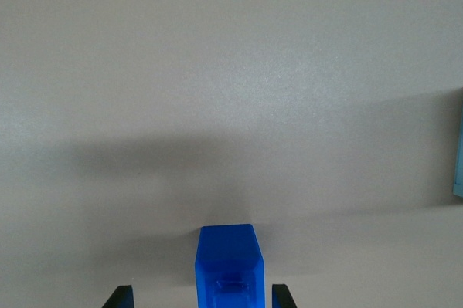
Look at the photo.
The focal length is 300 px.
[request] How far is the small bright-blue plastic block at 229,258 in front of your fingers, counting only the direction they point, in centimetres? A rough figure will do.
[reply] 4 cm
